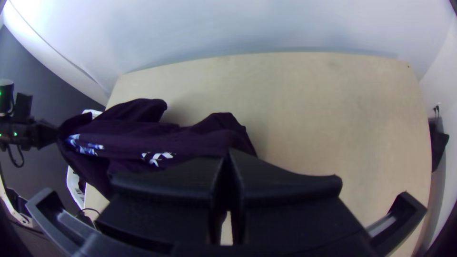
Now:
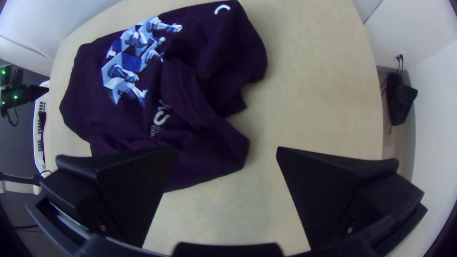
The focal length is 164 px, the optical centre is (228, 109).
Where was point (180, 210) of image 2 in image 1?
out of view
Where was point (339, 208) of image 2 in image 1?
on the gripper
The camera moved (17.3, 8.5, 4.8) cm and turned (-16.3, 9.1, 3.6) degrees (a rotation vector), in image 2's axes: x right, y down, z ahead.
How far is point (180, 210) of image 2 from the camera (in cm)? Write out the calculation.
Same point in image 1: out of view, so can't triangulate
Depth by eye ≈ 23.6 cm
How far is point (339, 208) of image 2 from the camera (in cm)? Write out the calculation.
Same point in image 1: it moves with the camera, so can't triangulate
Depth by eye ≈ 4.5 cm
